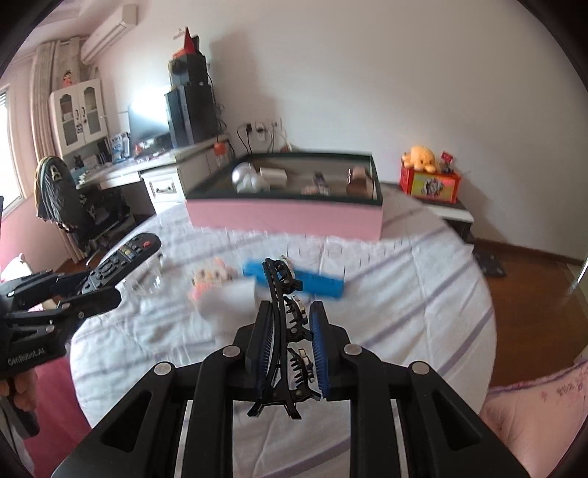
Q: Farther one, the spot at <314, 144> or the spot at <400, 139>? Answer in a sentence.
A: Of the spot at <314, 144> and the spot at <400, 139>, the more remote from the camera is the spot at <314, 144>.
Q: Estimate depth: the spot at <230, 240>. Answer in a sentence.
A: Measured from the camera, the spot at <230, 240> is 29.9 cm away.
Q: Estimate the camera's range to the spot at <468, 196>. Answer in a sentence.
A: The depth of the spot at <468, 196> is 113.1 cm.
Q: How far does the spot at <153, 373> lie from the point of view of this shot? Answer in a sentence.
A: The spot at <153, 373> has a depth from the camera of 6.0 cm.
